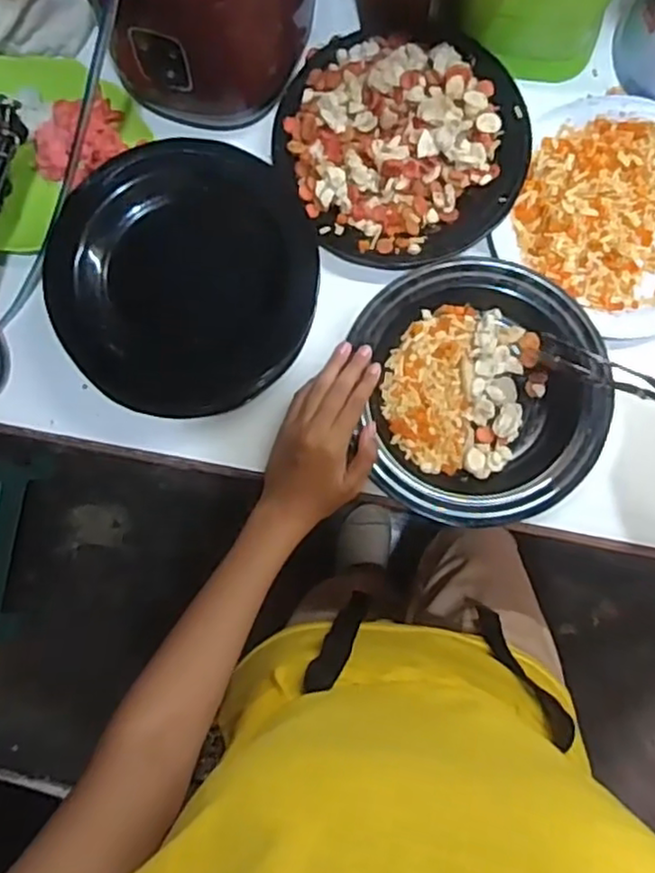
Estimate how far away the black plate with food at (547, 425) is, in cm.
57.9
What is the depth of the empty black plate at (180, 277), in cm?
57.6
